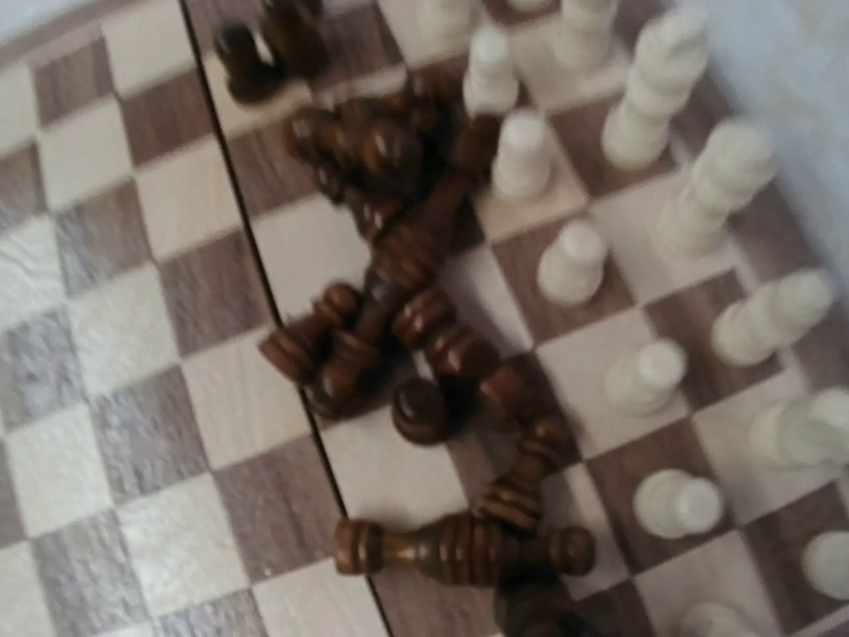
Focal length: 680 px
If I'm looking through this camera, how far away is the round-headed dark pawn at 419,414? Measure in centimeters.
14.1 centimeters.
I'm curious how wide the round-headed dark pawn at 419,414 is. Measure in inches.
0.5 inches.
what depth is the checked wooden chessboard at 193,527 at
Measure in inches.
6.5 inches.
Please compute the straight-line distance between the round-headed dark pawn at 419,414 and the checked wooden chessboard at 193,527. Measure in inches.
2.8 inches.
